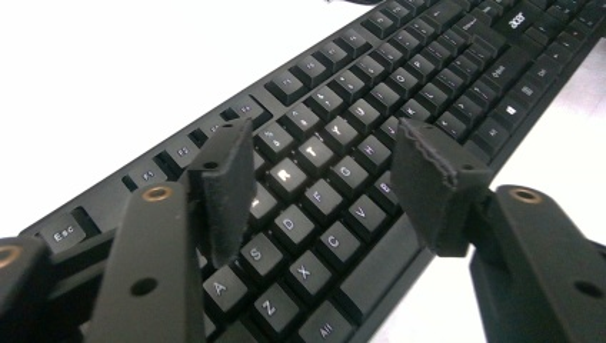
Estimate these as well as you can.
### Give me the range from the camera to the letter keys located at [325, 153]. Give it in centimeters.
15.2 centimeters.

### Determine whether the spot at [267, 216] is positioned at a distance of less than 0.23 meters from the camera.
Yes.

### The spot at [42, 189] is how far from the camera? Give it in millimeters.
149 millimeters.

